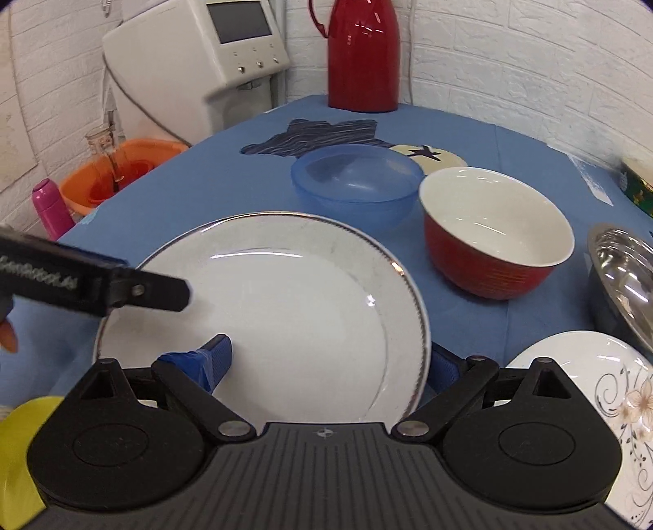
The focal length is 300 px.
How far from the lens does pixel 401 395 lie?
0.357 feet

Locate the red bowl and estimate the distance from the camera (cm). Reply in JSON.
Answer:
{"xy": [494, 245], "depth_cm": 20.3}

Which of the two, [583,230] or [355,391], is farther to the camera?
[583,230]

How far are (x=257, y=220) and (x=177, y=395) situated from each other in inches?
5.00

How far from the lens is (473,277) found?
15.8 centimetres

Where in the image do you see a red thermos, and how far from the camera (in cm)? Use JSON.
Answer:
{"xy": [363, 53], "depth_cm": 43.1}

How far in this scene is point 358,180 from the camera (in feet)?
0.90

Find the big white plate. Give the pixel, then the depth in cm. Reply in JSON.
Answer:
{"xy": [286, 310], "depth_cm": 15.8}

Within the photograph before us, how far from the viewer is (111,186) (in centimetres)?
57.0

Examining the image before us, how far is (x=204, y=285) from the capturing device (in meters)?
0.17

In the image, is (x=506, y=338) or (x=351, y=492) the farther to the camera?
(x=506, y=338)

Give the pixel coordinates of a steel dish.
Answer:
(620, 273)

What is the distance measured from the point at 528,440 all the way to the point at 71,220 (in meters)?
0.68

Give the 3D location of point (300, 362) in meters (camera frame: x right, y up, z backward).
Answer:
(-0.012, -0.046, -0.140)

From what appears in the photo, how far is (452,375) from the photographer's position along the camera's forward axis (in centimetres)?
9.6

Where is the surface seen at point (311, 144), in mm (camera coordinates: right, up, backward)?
(-19, 155, -371)

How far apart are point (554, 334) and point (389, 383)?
0.431 ft

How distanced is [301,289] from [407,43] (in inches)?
22.40

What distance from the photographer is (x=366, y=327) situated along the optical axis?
0.15m

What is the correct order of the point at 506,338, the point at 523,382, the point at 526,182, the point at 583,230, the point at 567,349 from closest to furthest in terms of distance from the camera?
1. the point at 523,382
2. the point at 567,349
3. the point at 506,338
4. the point at 583,230
5. the point at 526,182

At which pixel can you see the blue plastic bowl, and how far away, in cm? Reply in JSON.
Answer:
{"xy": [355, 184], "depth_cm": 27.6}

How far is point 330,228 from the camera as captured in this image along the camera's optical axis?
0.17 metres

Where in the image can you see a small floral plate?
(588, 375)
